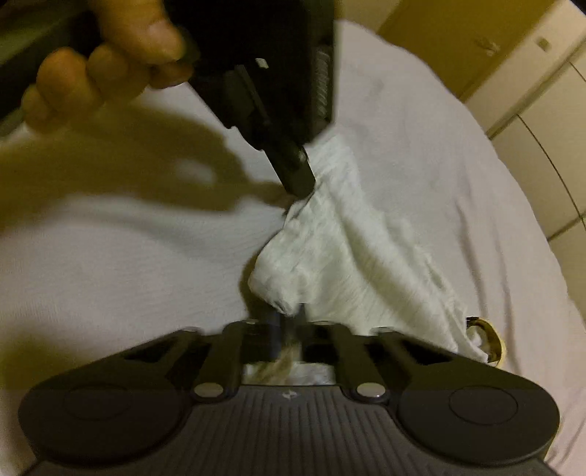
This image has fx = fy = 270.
<question>How far back from the lens is the spot at x=440, y=374? No need to be exact. Don't use digits.</question>
<answer>fifty-four millimetres</answer>
<question>What's the distance to the spot at x=335, y=308 from the camera position? No need to be exact. Don't use digits.</question>
<answer>one hundred forty millimetres</answer>
<question>How far is the spot at x=375, y=423 from me, looking through this camera? No need to be exact. Don't use digits.</question>
<answer>forty-four millimetres</answer>
